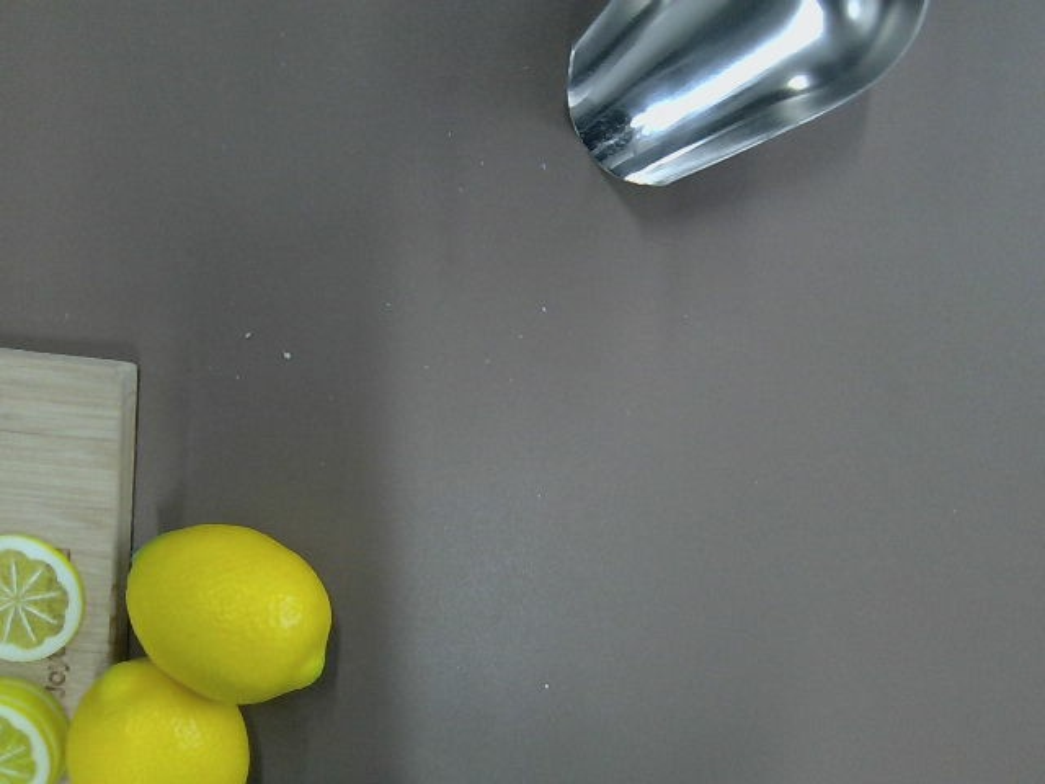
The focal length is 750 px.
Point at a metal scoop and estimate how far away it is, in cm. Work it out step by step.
Location: (680, 82)
Opposite edges: (569, 92), (859, 92)
Span in the image = 859 − 569 = 290 px
Actual span ≈ 11.9 cm
Distance = focal length × actual span / span in the image = 750 × 11.9 / 290 = 30.8 cm
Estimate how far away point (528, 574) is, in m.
0.361
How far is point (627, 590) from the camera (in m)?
0.363
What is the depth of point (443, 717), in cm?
36.8
